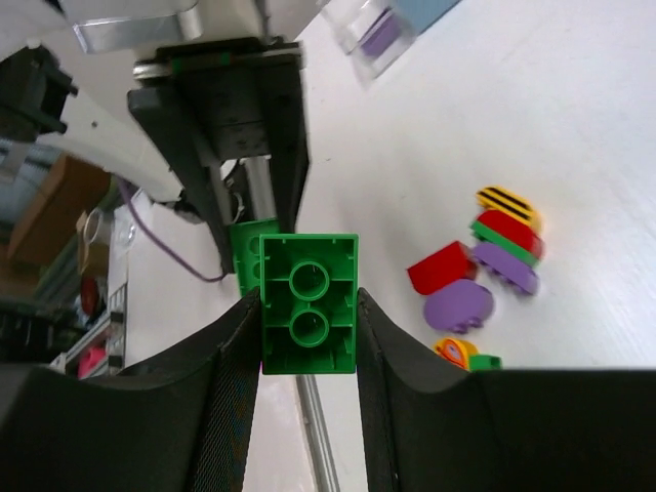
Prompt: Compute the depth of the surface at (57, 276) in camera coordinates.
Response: roughly 394.0 cm

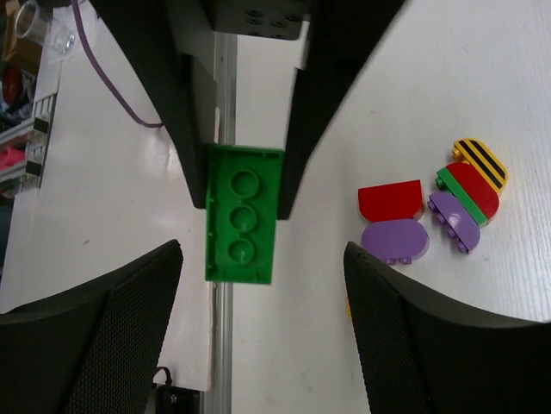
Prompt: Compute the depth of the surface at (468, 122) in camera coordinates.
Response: roughly 35.5 cm

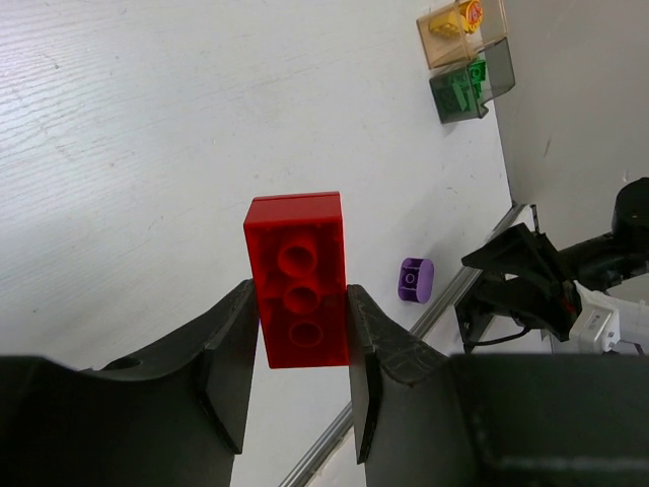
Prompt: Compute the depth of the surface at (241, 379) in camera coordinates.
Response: roughly 11.5 cm

